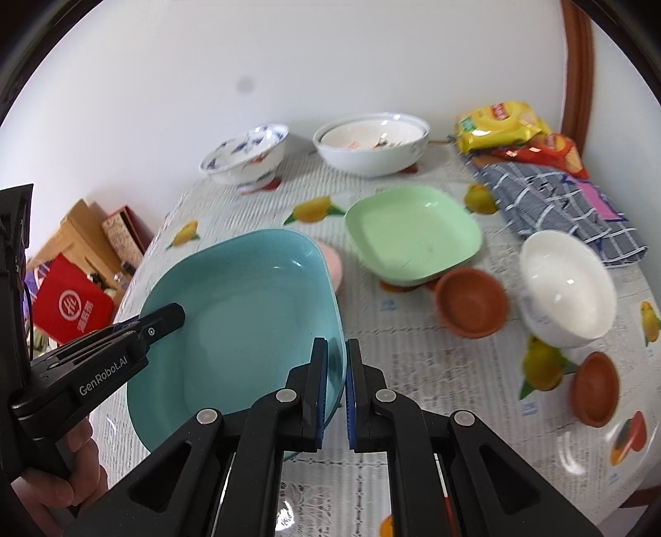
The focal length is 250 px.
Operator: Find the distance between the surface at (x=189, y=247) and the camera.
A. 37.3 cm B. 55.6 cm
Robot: A. 37.3 cm
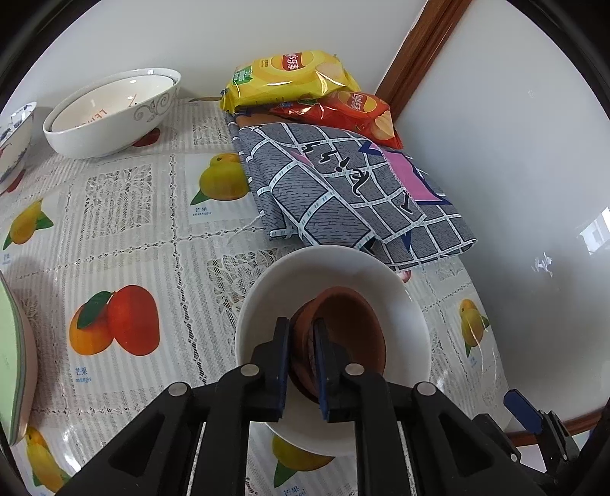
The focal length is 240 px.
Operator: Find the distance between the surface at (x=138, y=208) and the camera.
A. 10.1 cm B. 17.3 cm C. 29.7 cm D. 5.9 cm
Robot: B. 17.3 cm
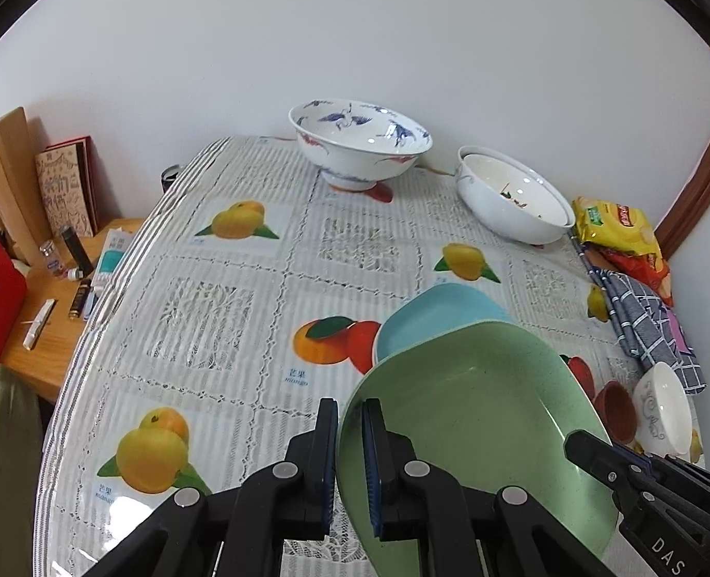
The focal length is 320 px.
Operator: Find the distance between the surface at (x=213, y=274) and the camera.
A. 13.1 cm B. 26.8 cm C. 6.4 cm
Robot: B. 26.8 cm
